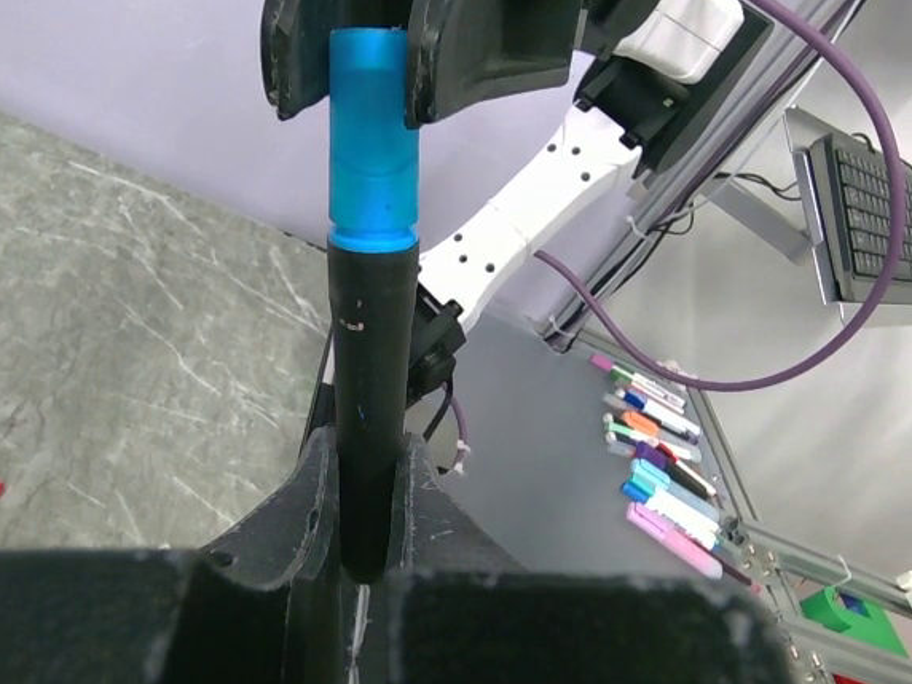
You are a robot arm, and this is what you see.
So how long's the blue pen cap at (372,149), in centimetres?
~3.3 centimetres
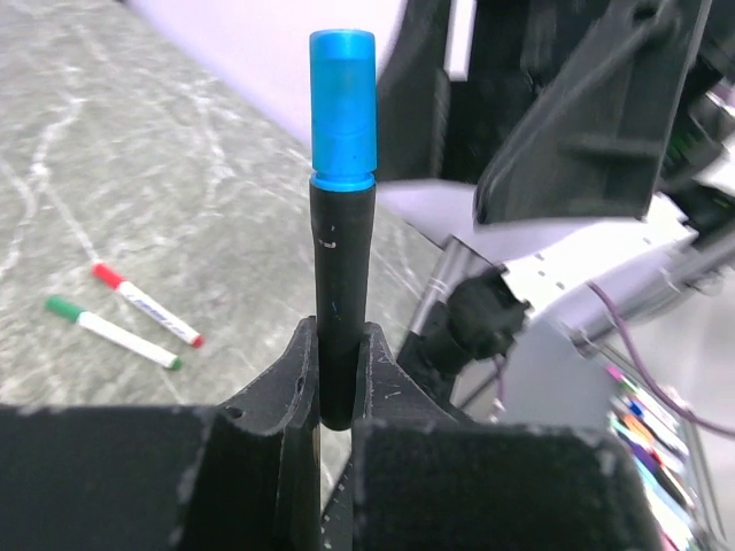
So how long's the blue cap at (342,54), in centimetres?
~3.3 centimetres
